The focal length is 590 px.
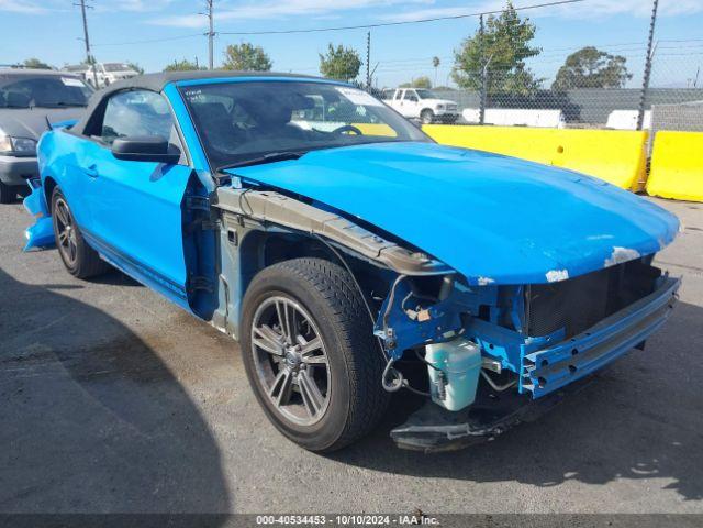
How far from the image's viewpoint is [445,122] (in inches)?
1019

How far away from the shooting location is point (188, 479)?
2494mm

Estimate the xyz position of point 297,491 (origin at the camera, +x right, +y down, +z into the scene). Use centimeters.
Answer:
(-23, 94, 243)

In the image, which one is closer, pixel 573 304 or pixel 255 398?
pixel 573 304

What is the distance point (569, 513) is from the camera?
2.30m

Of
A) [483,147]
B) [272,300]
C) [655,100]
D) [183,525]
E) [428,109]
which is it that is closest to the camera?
[183,525]

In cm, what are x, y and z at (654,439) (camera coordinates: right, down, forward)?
(143, 83, 276)

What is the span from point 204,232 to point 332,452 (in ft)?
4.47

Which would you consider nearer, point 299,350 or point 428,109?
point 299,350

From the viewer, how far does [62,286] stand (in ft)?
16.1

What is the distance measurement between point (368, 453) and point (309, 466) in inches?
10.9

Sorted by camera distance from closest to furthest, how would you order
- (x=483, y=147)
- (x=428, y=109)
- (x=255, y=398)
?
1. (x=255, y=398)
2. (x=483, y=147)
3. (x=428, y=109)

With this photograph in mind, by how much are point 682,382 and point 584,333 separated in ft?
4.48

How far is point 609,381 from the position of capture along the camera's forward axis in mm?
3305

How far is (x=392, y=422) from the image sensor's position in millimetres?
2857

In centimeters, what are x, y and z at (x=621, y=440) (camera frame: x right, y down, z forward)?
(127, 83, 276)

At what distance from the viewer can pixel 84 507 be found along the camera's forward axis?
233 cm

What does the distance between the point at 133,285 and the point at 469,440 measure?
3527 millimetres

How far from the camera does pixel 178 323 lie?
4.12 m

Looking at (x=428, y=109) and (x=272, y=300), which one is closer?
(x=272, y=300)

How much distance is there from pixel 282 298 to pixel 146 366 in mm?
1394

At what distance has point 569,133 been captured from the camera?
9.17m

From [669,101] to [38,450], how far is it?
62.2 feet
